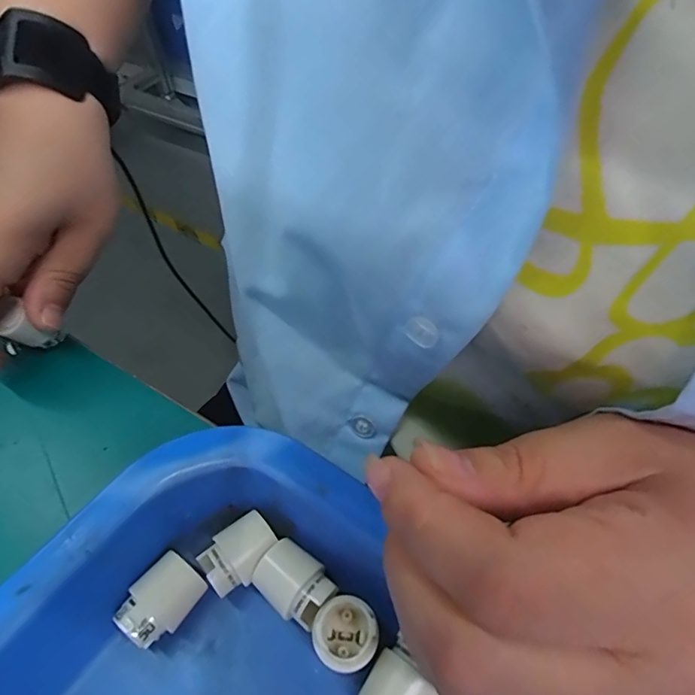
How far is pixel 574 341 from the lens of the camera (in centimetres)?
12.7

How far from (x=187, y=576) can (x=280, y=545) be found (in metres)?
0.035

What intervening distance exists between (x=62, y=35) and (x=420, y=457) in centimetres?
25.2

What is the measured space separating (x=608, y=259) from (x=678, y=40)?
47 mm

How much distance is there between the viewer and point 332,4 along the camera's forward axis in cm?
11.3

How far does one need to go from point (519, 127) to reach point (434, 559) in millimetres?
97

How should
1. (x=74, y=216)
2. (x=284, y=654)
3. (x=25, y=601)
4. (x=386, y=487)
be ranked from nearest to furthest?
(x=386, y=487)
(x=25, y=601)
(x=284, y=654)
(x=74, y=216)

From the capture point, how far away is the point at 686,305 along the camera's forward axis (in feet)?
0.366

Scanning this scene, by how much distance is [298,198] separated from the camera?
144 mm

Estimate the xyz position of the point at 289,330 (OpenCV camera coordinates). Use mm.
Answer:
(-25, -7, 204)

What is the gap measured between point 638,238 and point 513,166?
0.034m

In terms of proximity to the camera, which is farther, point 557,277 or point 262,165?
point 262,165

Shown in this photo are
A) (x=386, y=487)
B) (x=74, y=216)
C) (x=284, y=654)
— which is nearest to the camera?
(x=386, y=487)

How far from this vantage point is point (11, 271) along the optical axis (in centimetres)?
20.7

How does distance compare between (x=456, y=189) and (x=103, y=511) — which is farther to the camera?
(x=103, y=511)

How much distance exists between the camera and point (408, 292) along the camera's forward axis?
142 millimetres

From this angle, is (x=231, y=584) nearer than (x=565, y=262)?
No

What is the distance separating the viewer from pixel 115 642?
0.167m

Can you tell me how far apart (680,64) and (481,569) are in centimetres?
11.3

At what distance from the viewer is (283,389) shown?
0.713ft

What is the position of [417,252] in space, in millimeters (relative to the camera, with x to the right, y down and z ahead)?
(20, -27, 133)

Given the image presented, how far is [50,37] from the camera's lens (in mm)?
216

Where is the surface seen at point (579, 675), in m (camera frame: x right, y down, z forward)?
(0.044, 0.063, 0.090)
